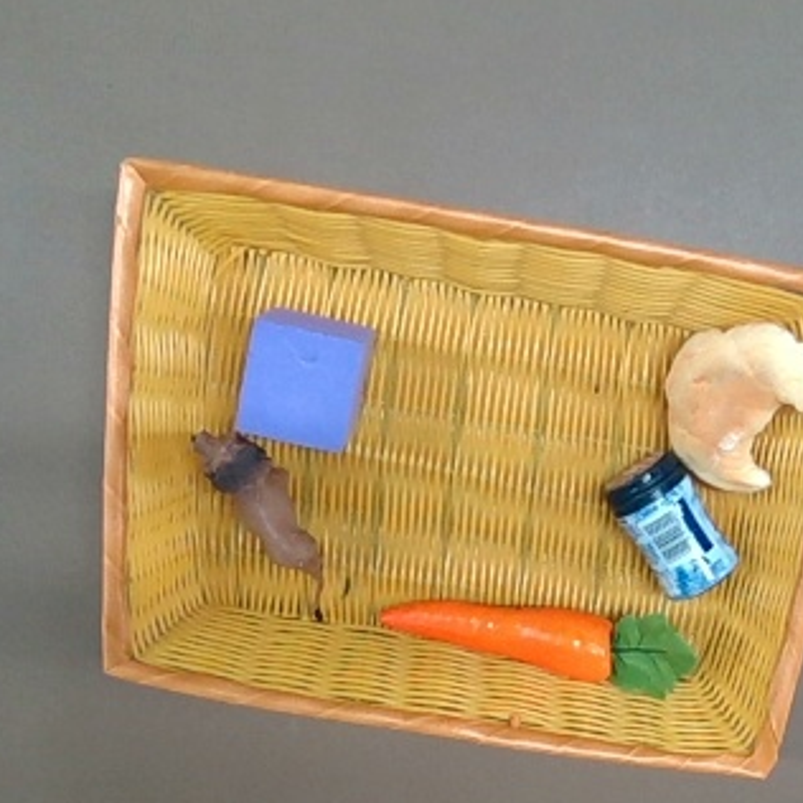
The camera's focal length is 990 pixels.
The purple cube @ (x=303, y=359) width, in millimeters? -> 63 mm
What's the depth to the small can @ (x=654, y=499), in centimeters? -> 54.8 cm
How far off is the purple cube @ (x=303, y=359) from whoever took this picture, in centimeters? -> 51.5 cm
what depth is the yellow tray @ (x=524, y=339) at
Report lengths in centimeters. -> 56.7 cm
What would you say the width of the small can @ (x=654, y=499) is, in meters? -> 0.043 m
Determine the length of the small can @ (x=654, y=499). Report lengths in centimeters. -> 8.0 cm
